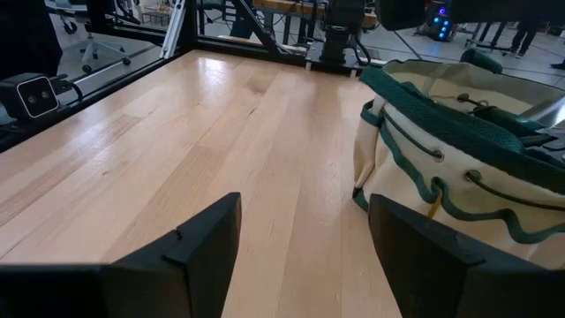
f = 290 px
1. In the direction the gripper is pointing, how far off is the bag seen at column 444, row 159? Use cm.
6 centimeters along the approach axis.
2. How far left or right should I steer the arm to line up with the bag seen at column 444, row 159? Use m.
Maybe 0.09 meters right.
